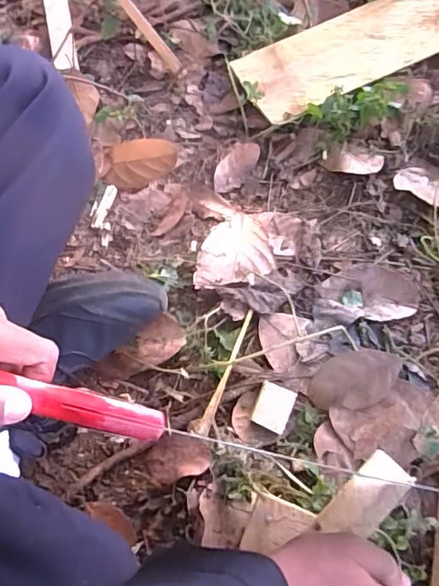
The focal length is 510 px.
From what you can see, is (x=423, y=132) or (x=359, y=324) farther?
(x=423, y=132)

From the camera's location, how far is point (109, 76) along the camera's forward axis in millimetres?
661

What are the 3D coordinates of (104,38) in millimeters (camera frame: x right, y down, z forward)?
(-163, -358, 683)

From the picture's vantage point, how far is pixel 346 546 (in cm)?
36.1

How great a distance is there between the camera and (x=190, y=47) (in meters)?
0.674

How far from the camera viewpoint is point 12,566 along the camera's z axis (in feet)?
1.160

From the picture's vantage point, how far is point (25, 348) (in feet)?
0.925

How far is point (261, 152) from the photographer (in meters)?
0.615

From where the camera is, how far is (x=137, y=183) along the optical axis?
1.954 feet

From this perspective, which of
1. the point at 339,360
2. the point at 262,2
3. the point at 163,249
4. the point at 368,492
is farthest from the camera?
the point at 262,2

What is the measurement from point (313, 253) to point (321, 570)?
299mm

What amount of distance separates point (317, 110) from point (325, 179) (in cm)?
7.9

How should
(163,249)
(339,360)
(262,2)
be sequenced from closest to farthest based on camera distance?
(339,360) < (163,249) < (262,2)

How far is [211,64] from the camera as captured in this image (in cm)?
66.0

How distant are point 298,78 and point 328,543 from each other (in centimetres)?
51.2

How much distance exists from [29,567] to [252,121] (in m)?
0.514

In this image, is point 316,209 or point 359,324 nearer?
point 359,324

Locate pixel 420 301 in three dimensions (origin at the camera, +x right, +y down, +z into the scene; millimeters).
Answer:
(199, 7, 519)

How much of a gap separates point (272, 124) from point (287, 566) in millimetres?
464

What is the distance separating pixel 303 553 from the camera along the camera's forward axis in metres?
0.352

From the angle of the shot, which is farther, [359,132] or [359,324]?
[359,132]

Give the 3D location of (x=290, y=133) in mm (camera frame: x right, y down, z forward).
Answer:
(85, -195, 612)

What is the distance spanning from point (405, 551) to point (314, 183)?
14.74 inches
